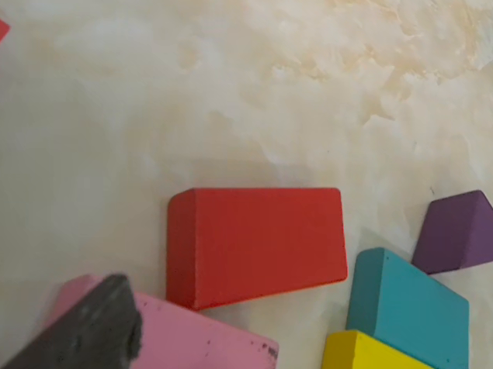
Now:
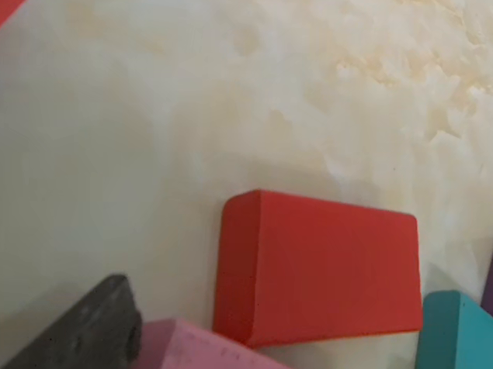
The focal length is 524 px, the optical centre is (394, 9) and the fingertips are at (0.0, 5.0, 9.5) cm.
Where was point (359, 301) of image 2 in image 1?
[289, 265]
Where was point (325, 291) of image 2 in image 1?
[259, 260]
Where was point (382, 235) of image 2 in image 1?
[310, 210]
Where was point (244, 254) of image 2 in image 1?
[187, 239]
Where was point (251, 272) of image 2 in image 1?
[193, 253]
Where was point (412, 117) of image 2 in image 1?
[345, 105]
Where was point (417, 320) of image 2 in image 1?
[343, 274]
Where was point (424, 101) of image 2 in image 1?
[357, 90]
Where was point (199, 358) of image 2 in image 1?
[152, 322]
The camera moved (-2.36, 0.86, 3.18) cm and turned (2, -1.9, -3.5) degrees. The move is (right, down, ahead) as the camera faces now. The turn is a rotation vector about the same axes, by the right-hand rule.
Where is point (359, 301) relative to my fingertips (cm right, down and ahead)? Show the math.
Match in image 1: (289, 265)
Lens distortion: small
Without the rotation = (289, 265) rotated by (-2, 1.9, 3.5) degrees = (289, 280)
Shift in x = 289 - 359 = -70 px
Pixels from centre = 289 - 394 = -105 px
Depth = (focal length · move right - pixels from centre · move ahead) / shift = (524 · (-2.36) - (-105) · 3.18) / (-70) = (-1236.64 - (-333.9)) / (-70) = -902.74 / (-70) = 12.9 cm
Right of the camera ≈ -0.9 cm
Down from the camera ≈ 6.8 cm
From the fingertips = (right, down, depth) - fingertips = (-0.9, 6.8, 12.9) - (0.0, 5.0, 9.5) = (-0.9, 1.8, 3.4) cm
Between the fingers? no
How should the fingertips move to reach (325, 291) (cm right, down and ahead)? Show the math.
Match in image 1: (259, 260)
Lens distortion: small
Without the rotation = (259, 260) rotated by (-2, 1.9, 3.5) degrees = (260, 272)
Shift in x = 260 - 325 = -65 px
Pixels from centre = 260 - 394 = -134 px
Depth = (focal length · move right - pixels from centre · move ahead) / shift = (524 · (-2.36) - (-134) · 3.18) / (-65) = (-1236.64 - (-426.12)) / (-65) = -810.52 / (-65) = 12.5 cm
Right of the camera ≈ -1.6 cm
Down from the camera ≈ 6.3 cm
From the fingertips = (right, down, depth) - fingertips = (-1.6, 6.3, 12.5) - (0.0, 5.0, 9.5) = (-1.6, 1.3, 3.0) cm
Between the fingers? no
